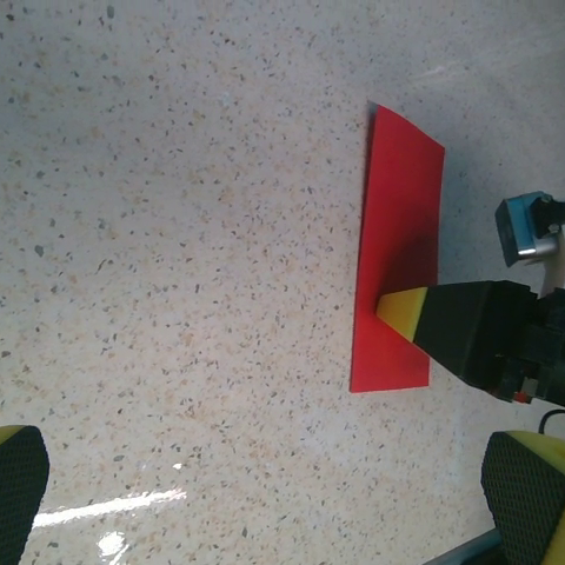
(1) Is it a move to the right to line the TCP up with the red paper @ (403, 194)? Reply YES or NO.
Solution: YES
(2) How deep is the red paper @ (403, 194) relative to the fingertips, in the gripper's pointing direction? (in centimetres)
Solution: 26 centimetres
